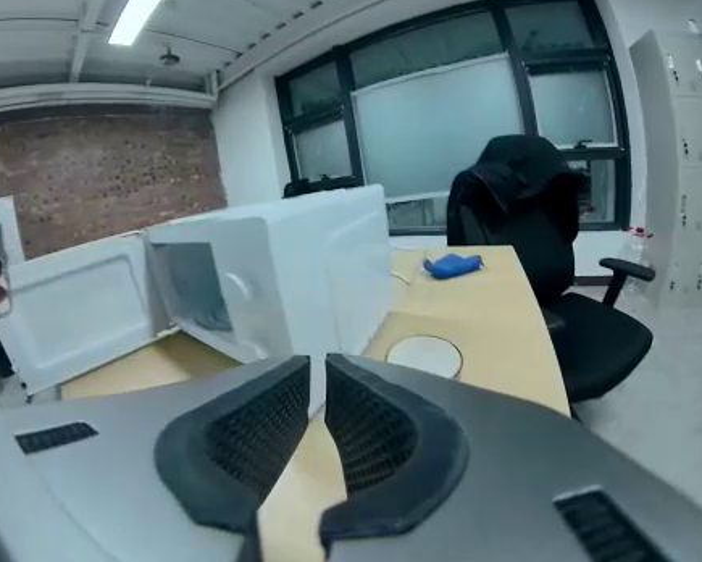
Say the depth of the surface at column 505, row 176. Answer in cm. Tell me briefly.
78 cm from the camera.
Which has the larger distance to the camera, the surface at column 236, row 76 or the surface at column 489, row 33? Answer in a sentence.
The surface at column 236, row 76 is further away.
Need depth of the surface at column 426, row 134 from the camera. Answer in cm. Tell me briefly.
Maybe 221 cm.
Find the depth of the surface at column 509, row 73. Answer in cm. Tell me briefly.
About 161 cm.
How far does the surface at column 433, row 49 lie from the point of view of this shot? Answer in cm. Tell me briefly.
Roughly 180 cm.
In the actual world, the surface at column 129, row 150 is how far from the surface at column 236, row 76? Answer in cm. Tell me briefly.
Around 169 cm, point to point.
